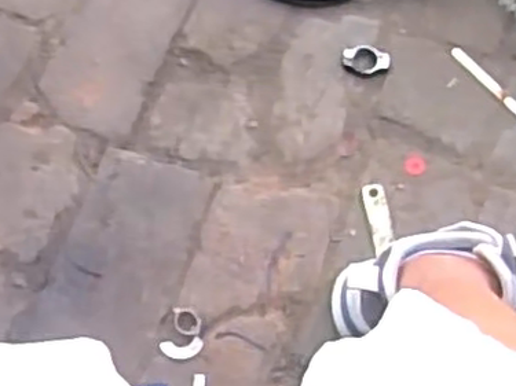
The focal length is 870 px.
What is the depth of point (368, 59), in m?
0.857
